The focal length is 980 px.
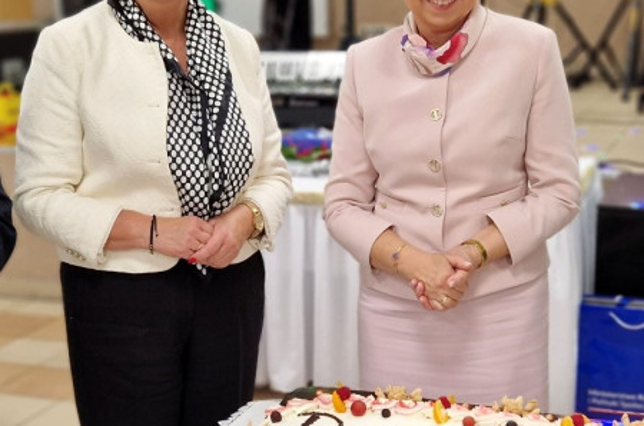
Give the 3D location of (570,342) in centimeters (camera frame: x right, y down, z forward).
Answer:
(75, 39, 295)

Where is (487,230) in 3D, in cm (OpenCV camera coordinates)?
(29, 3, 173)

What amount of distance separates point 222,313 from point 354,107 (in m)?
0.45

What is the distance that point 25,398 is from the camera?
3718mm

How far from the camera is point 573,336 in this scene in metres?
2.94

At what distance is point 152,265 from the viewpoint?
1.69m

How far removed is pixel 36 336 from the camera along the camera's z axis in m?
4.33

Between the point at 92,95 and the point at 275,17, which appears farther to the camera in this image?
the point at 275,17

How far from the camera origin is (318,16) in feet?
32.0

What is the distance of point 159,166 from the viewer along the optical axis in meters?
1.69

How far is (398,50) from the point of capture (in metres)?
1.80

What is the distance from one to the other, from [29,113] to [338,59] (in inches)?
84.7

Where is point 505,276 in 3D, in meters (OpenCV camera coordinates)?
(0.33, 0.11, 1.76)

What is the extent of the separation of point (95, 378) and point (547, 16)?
7.18 meters

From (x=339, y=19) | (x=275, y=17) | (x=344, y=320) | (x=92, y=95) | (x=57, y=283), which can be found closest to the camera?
(x=92, y=95)

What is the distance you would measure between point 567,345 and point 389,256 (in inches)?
55.0

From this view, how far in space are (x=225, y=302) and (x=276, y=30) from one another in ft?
13.2

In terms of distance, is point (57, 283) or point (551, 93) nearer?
point (551, 93)

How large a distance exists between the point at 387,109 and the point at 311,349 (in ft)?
5.81

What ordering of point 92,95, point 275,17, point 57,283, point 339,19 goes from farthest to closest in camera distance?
point 339,19
point 275,17
point 57,283
point 92,95

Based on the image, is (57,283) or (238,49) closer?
(238,49)

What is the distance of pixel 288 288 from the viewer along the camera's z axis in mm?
3318

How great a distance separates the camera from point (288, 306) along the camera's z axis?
334 centimetres
